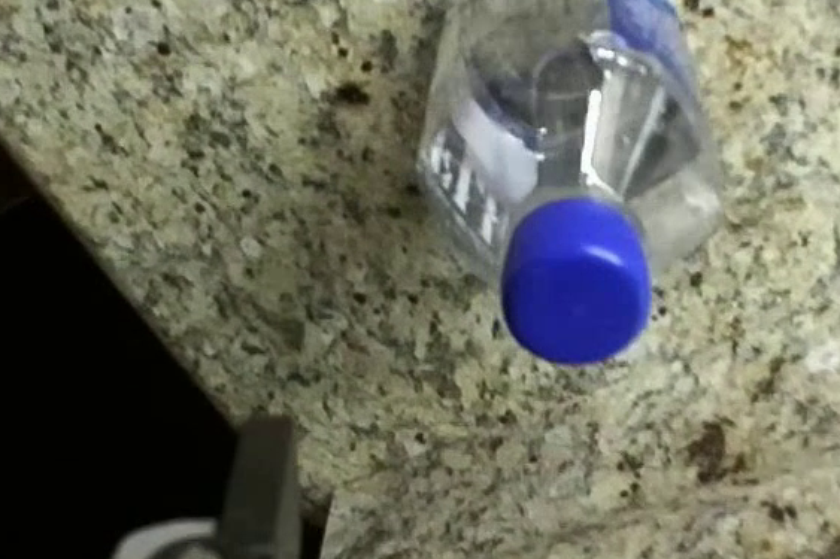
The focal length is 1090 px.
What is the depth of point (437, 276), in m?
0.43
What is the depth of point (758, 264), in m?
0.41
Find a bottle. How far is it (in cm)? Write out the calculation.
Position in the image: (573, 143)
Endpoints: (422, 175), (699, 106)
Size in pixels = √((699 − 422)² + (175 − 106)²) = 285 px
Physical size ≈ 6.7 cm
Distance = focal length × physical size / size in pixels = 1090 × 6.7 / 285 = 25.6 cm
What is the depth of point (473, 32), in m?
0.29
